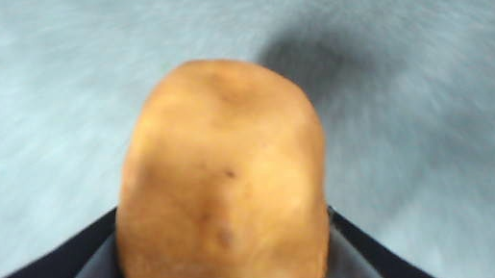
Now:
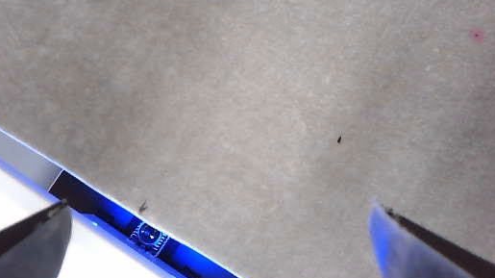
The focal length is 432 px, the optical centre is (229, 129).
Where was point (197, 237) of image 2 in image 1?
out of view
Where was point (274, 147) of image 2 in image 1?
out of view
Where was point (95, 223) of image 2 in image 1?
out of view
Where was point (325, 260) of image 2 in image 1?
out of view
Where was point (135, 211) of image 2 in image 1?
out of view
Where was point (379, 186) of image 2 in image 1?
out of view
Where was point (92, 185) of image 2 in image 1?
out of view
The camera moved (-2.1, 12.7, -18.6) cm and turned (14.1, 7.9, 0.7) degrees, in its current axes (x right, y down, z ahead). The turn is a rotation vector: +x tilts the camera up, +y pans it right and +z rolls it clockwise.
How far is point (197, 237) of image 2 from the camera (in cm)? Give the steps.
Same point in image 1: out of view, so can't triangulate
Depth by eye: about 33.3 cm
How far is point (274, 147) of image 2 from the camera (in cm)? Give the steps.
Same point in image 1: out of view, so can't triangulate
Depth by eye: about 33.7 cm
